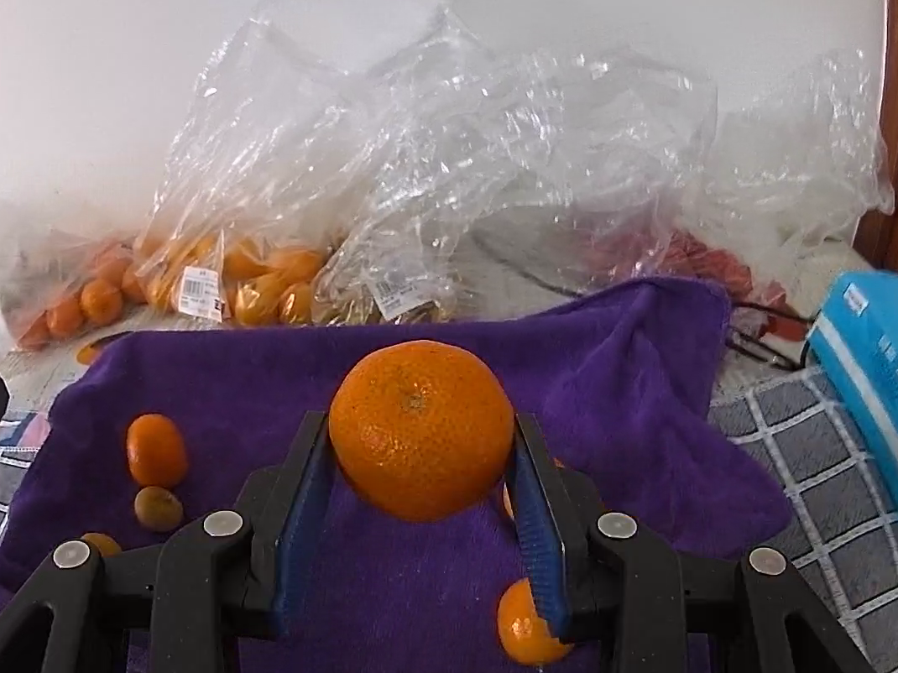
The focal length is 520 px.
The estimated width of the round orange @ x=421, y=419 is 3.8 cm.
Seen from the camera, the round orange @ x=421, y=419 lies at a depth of 10.1 cm.
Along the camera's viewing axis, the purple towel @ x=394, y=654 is 17.0 cm out.
